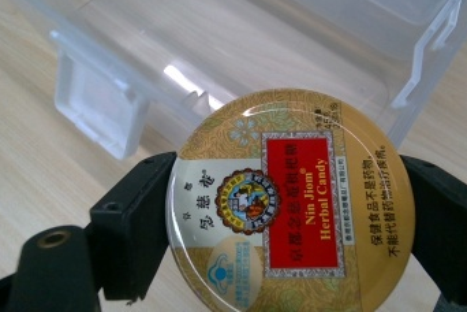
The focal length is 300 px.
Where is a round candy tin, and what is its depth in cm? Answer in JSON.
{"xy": [291, 205], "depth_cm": 7.7}
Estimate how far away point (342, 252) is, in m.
0.074
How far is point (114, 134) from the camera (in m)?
0.197
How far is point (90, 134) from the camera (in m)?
0.193
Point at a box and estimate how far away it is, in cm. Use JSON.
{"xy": [170, 48], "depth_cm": 29.1}
